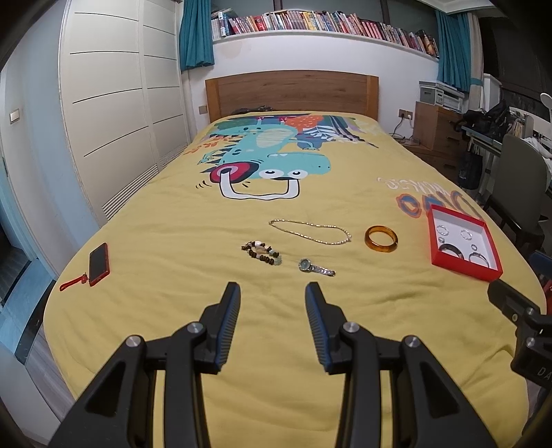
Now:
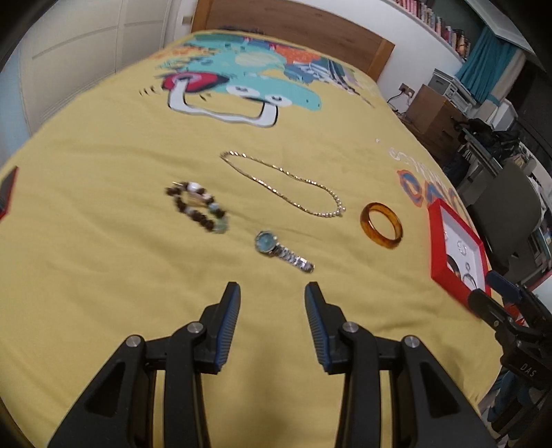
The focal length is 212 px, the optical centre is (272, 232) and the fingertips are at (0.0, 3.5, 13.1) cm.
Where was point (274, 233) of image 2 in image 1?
[308, 259]
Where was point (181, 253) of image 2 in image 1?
[256, 276]
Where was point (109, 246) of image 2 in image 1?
[211, 280]
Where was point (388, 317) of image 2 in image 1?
[389, 292]
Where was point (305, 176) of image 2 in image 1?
[322, 223]
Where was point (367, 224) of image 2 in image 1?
[369, 241]
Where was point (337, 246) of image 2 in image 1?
[347, 258]
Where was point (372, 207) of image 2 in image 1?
[371, 230]
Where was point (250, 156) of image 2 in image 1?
[287, 219]
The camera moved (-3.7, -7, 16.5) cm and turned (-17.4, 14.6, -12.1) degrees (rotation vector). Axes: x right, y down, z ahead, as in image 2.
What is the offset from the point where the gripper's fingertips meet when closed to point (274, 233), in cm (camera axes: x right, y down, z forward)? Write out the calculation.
Match in image 1: (308, 259)
Lens distortion: small
Corrected for the turn = (308, 259) rotated by (17.4, -14.6, 12.1) degrees = (254, 195)
Parallax in y = 195 - 233 = -38 px
Pixels from centre = 195 - 232 = -37 px
Depth = (focal length * move down - pixels from centre * move ahead) / parallax = (212 * (-7) - (-37) * 16.5) / (-38) = (-1484 - (-610.5)) / (-38) = -873.5 / (-38) = 23.0 cm
Right of the camera = (x - centre x) * depth / focal length = (274 - 272) * 23.0 / 212 = 0.2 cm
Down from the camera = (y - centre y) * depth / focal length = (233 - 232) * 23.0 / 212 = 0.1 cm
Offset = (right, down, depth) - fingertips = (0.2, 0.1, 23.0) - (0.0, 3.5, 13.1) = (0.2, -3.4, 9.9) cm
Would the fingertips close on that exact spot? no
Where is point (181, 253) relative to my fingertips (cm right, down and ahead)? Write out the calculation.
Match in image 1: (256, 276)
Lens distortion: small
Corrected for the turn = (256, 276) rotated by (17.4, -14.6, 12.1) degrees = (197, 201)
Parallax in y = 201 - 253 = -52 px
Pixels from centre = 201 - 232 = -31 px
Depth = (focal length * move down - pixels from centre * move ahead) / parallax = (212 * (-7) - (-31) * 16.5) / (-52) = (-1484 - (-511.5)) / (-52) = -972.5 / (-52) = 18.7 cm
Right of the camera ~ -8.6 cm
Down from the camera ~ 2.0 cm
Offset = (right, down, depth) - fingertips = (-8.6, 2.0, 18.7) - (0.0, 3.5, 13.1) = (-8.6, -1.5, 5.6) cm
Would the fingertips close on that exact spot? no
